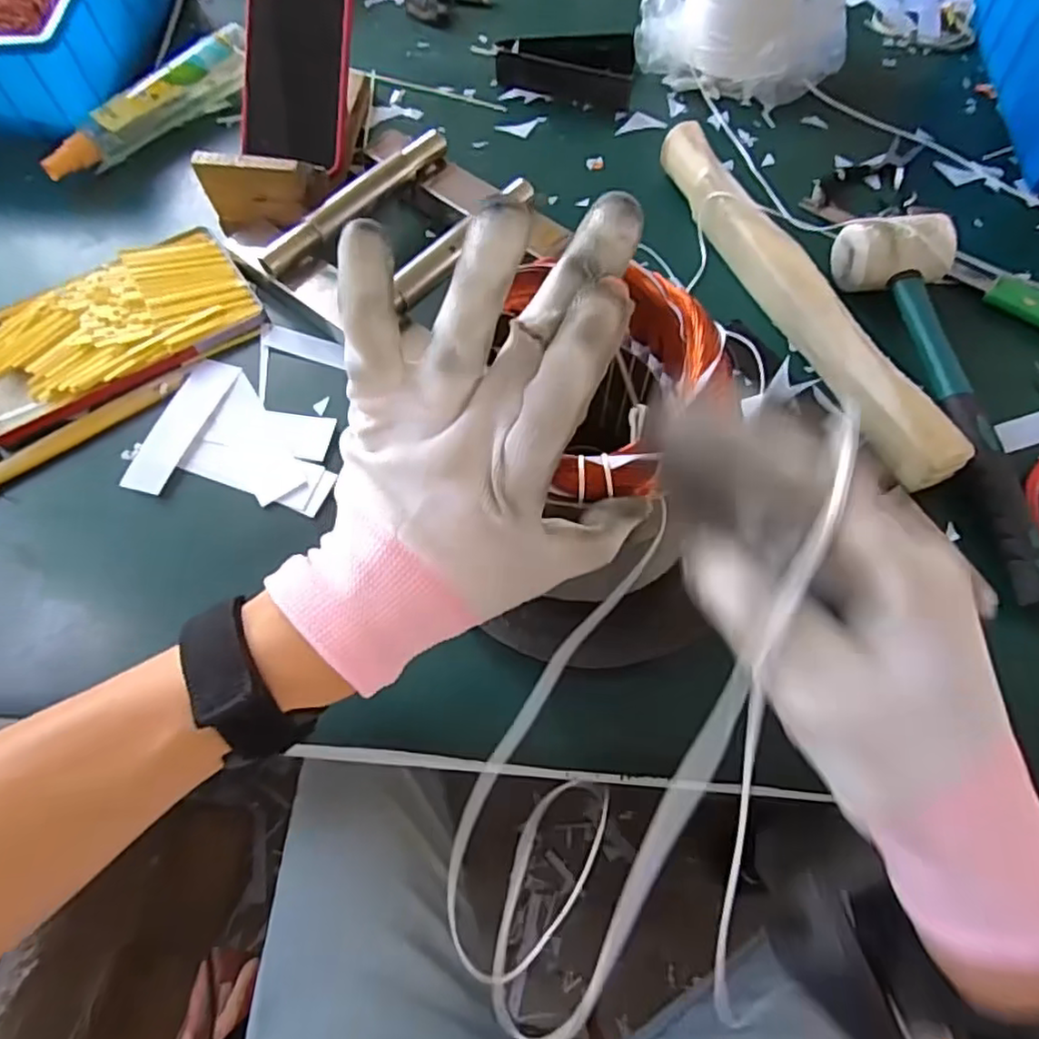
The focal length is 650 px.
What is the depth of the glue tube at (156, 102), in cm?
57.7
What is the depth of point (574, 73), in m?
0.578
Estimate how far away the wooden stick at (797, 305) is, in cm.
46.1
